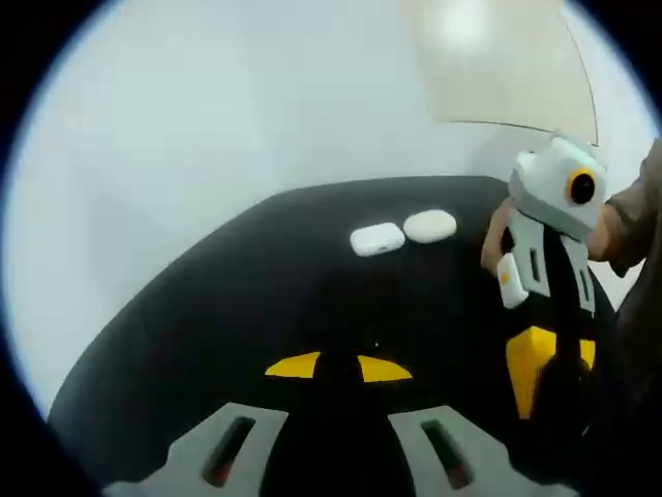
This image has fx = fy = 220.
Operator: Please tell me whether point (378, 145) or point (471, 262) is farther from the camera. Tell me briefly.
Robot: For point (378, 145) versus point (471, 262), the deeper object is point (378, 145).
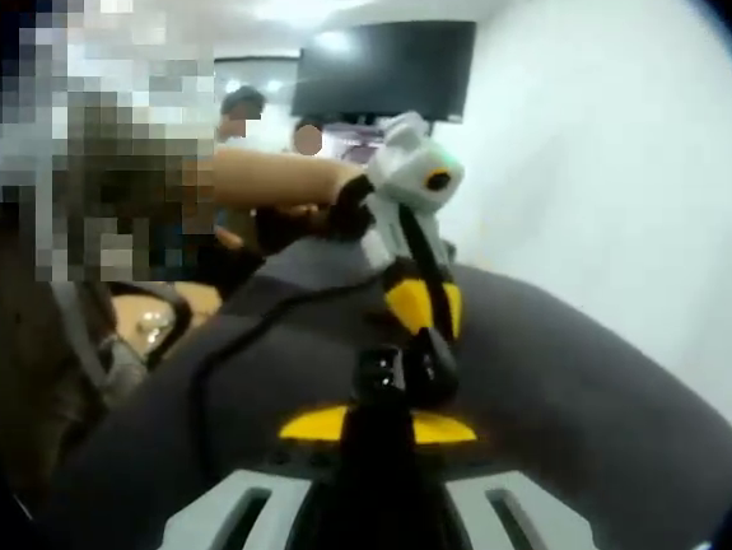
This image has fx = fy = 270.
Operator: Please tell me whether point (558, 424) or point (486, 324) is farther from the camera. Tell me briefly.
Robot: For point (558, 424) versus point (486, 324), the deeper object is point (486, 324).
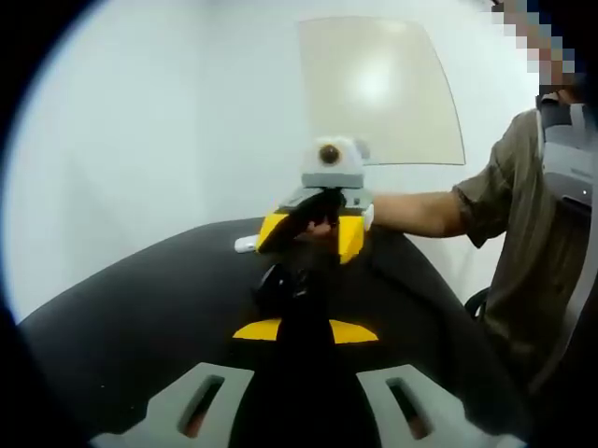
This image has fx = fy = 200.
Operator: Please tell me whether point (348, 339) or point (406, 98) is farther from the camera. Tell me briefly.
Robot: For point (348, 339) versus point (406, 98), the deeper object is point (406, 98).
